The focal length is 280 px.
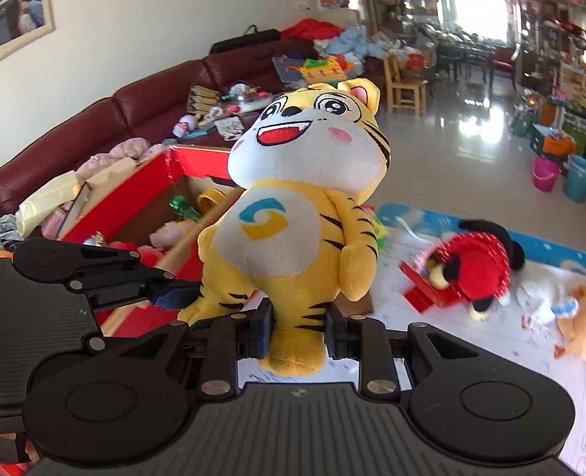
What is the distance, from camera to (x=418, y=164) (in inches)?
66.23

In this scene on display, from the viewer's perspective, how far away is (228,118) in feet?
4.785

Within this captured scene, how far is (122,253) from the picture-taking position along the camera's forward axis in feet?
0.547

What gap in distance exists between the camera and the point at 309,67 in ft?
6.333

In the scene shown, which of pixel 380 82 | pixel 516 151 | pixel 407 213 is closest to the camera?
pixel 407 213

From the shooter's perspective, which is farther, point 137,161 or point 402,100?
point 402,100

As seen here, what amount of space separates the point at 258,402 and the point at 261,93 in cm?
189.8

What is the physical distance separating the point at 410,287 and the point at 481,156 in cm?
182.1

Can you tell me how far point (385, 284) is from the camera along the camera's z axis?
0.461 m

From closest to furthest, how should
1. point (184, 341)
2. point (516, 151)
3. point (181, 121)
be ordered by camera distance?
point (184, 341) < point (181, 121) < point (516, 151)

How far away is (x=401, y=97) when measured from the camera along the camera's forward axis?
2.485 meters

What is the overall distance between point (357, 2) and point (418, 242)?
372.2 centimetres

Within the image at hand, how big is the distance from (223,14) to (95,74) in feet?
3.890

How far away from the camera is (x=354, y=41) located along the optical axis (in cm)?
218.8

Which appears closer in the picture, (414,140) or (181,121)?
(181,121)

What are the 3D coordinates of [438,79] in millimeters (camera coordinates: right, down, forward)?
(2267, -2502, 3509)

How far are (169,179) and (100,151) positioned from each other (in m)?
1.161

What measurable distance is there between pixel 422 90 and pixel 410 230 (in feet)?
8.006

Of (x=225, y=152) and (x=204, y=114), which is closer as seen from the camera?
(x=225, y=152)

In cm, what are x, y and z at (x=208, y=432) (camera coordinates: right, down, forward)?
(-1.6, 3.6, 4.2)

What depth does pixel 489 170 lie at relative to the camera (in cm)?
151.5

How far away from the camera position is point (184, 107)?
1.591 meters

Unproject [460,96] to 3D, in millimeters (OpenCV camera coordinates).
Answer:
(2155, -1834, 2856)
